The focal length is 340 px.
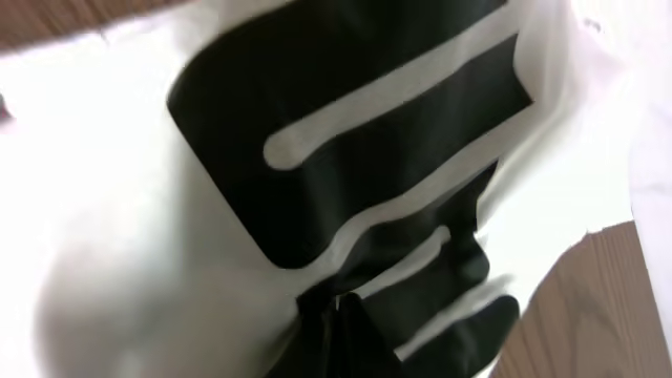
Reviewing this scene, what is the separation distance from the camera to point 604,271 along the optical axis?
0.828 feet

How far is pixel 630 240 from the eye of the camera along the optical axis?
0.27m

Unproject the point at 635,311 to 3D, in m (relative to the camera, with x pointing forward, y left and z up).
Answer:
(0.282, -0.248, -0.102)

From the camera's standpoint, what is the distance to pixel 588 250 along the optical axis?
9.43 inches

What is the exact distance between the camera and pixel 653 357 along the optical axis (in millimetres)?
305

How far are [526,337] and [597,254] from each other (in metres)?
0.09

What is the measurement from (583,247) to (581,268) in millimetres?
15

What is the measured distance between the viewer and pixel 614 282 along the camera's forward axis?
10.31 inches

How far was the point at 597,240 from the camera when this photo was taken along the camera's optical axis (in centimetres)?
24.6

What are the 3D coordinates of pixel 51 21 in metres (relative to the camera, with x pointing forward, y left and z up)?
(0.091, 0.078, 0.046)

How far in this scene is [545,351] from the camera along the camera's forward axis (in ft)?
0.72

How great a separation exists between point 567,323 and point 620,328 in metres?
0.08

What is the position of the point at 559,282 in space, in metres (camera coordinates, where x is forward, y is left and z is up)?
(0.223, -0.145, -0.061)

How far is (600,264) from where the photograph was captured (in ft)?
0.81

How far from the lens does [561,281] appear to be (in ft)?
0.73
